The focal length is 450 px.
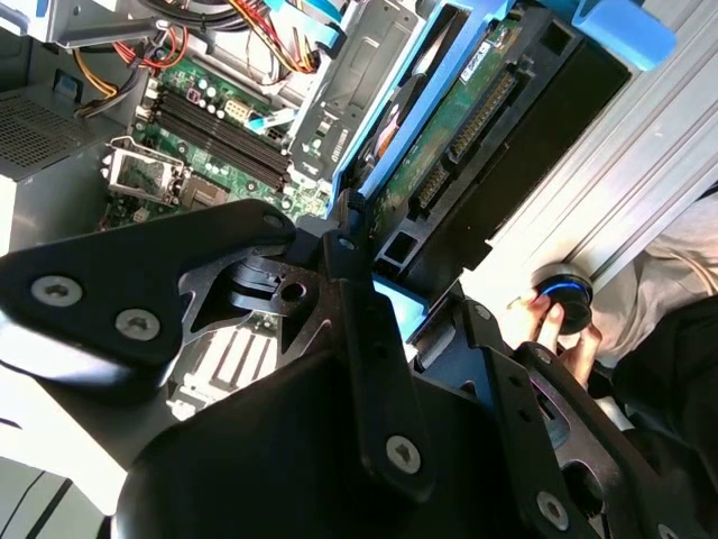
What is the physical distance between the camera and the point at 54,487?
119.2cm

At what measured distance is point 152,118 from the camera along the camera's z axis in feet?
1.336

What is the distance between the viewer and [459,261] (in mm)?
130

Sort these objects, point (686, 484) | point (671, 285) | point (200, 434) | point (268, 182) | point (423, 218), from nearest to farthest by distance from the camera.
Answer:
1. point (200, 434)
2. point (423, 218)
3. point (268, 182)
4. point (686, 484)
5. point (671, 285)

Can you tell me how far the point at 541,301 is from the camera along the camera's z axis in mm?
466

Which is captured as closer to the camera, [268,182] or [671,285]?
[268,182]

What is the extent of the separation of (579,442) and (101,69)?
47.9cm

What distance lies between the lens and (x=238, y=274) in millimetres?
111

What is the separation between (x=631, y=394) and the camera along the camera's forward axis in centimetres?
78.9

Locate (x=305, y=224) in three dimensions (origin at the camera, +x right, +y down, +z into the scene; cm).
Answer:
(-1.5, -1.3, 12.8)

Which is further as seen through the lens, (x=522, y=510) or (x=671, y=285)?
(x=671, y=285)

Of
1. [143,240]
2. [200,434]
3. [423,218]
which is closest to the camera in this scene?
[200,434]

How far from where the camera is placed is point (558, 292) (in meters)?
0.463

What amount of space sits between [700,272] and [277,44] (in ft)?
2.300

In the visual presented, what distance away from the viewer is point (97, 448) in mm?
60

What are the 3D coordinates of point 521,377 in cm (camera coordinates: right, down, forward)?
(3.7, 2.5, 9.9)

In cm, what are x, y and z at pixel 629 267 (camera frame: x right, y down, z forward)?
(45.7, 0.1, 73.8)

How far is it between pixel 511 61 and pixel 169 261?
0.087 metres

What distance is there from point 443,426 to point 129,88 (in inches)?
16.93

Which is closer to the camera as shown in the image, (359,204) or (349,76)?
(359,204)

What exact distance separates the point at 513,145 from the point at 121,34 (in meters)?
0.326

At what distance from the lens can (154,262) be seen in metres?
0.079

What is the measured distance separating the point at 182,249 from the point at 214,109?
360 millimetres
